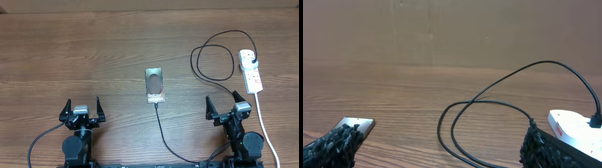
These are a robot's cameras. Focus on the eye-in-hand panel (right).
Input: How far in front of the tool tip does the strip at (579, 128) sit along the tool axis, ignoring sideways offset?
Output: 0.142 m.
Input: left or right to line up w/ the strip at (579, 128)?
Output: Right.
